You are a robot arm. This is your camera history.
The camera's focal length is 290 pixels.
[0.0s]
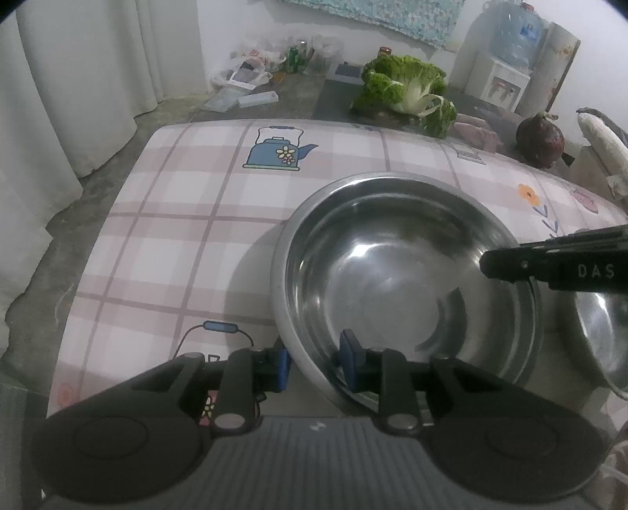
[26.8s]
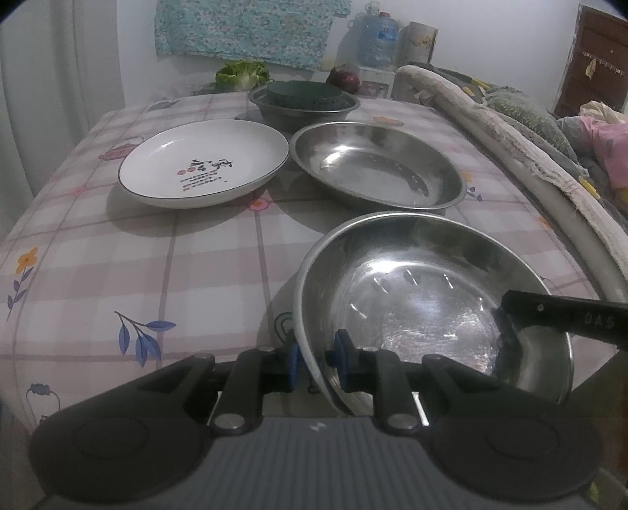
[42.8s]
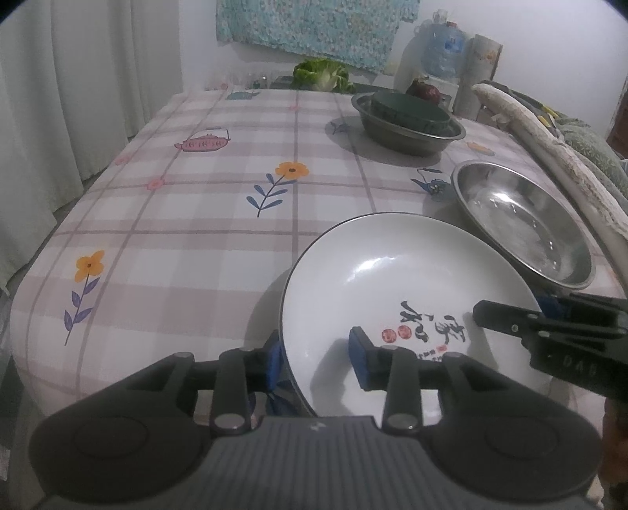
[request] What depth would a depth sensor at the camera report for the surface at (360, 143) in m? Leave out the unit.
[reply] 0.366
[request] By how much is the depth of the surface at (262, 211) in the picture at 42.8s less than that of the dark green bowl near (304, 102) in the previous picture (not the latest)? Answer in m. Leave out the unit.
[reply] 0.095
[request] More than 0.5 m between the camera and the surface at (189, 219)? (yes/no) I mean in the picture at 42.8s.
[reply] No.
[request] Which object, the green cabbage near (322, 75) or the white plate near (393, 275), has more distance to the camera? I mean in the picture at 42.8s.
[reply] green cabbage
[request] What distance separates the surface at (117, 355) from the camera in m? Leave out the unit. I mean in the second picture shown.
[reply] 0.152
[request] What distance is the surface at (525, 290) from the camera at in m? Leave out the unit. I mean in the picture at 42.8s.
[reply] 0.178
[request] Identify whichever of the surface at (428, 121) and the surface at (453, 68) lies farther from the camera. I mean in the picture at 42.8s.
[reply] surface at (453, 68)
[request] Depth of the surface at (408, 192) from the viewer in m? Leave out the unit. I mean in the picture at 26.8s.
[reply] 0.312
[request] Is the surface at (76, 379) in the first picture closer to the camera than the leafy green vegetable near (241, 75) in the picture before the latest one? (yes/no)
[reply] Yes.
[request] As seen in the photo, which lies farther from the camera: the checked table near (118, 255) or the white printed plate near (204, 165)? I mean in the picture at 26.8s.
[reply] white printed plate
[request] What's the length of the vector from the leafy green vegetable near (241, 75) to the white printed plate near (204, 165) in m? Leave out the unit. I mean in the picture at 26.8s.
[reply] 0.540
